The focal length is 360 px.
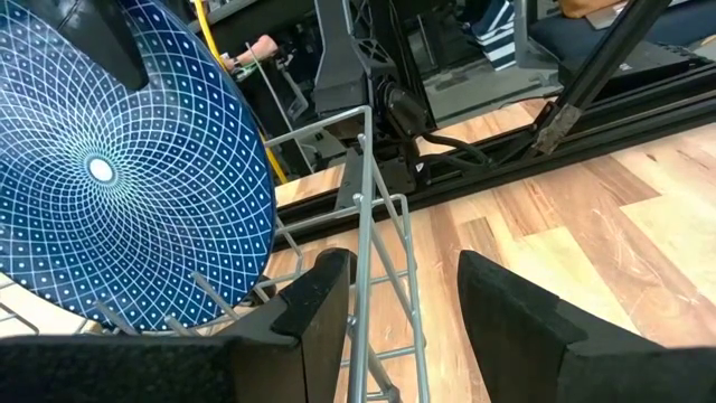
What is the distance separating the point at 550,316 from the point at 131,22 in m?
0.21

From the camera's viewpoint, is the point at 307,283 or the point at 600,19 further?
the point at 600,19

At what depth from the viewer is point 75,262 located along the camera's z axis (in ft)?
0.73

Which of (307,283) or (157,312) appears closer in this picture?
(307,283)

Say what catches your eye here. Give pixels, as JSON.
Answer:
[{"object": "rack wire", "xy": [375, 258]}]

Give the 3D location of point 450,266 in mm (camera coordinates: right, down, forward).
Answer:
(76, 52, 308)

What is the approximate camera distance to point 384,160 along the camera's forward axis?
38.1 centimetres

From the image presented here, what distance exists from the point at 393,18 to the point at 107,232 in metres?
0.58

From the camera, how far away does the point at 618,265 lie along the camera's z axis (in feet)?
0.80

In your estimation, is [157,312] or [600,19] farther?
[600,19]

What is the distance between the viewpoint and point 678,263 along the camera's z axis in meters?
0.23

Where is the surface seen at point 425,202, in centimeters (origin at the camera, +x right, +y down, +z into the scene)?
(7.0, -0.3, 39.6)

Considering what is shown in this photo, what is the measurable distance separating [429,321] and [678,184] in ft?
0.75

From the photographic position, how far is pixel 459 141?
406 millimetres

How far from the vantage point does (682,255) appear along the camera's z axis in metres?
0.23

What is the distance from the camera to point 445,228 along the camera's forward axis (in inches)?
13.66

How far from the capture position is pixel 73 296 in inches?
8.73

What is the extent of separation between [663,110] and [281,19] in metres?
0.60
